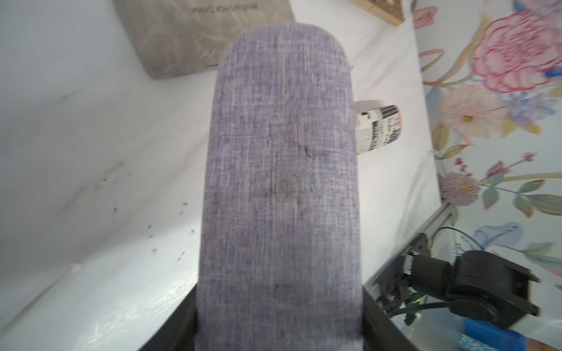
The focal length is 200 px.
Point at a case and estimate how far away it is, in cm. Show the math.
Location: (279, 182)
Edges: (204, 187), (358, 187)
Span in the image = 358 - 204 = 154 px
True span ≈ 5.7 cm
Depth = focal length · true span / span in the image = 200 · 5.7 / 154 = 7.4 cm
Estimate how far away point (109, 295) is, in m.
0.14
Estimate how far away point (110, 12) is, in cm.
15.2
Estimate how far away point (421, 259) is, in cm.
36.5
